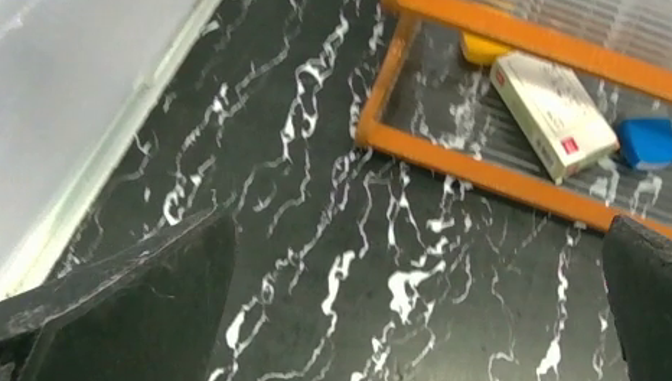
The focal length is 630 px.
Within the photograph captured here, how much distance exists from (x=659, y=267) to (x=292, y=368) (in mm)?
398

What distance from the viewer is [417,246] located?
510 mm

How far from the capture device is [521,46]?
39.4 cm

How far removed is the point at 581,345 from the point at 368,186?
0.703ft

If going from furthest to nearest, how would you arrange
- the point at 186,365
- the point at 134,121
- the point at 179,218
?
the point at 134,121
the point at 179,218
the point at 186,365

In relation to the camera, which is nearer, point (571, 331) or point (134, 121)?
point (571, 331)

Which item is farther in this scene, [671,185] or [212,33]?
[212,33]

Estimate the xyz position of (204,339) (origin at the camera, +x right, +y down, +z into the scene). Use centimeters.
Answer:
(-2.7, 3.1, 13.7)

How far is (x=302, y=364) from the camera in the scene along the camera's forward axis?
1.571ft

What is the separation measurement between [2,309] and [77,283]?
0.037 feet

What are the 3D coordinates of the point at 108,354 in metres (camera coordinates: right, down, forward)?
(-0.033, 0.024, 0.099)

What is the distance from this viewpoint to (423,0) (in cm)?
40.5

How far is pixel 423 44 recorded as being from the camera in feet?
1.904

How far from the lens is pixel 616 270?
133 millimetres

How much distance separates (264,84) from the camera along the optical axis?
0.569 meters

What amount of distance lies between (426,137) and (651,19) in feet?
0.690

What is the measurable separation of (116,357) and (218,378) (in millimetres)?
395

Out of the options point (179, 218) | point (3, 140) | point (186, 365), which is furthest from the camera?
point (179, 218)

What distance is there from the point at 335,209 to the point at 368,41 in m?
0.171

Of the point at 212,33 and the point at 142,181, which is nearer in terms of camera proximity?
the point at 142,181

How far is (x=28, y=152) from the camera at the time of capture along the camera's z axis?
1.568 ft

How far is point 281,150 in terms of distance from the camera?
54.4 cm

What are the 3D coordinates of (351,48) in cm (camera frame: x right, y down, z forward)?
(1.5, -13.3, 58.2)
